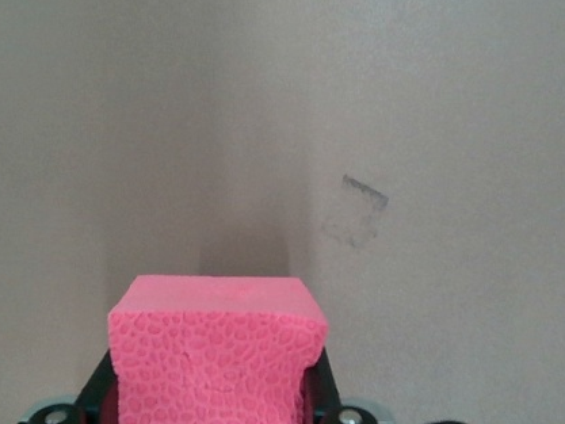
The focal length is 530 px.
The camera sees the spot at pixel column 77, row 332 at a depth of 20.7 cm.
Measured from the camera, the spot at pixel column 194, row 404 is 13.7 cm away.
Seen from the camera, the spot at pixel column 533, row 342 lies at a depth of 21.1 cm.
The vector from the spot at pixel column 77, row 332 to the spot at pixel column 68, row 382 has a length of 2.0 cm.
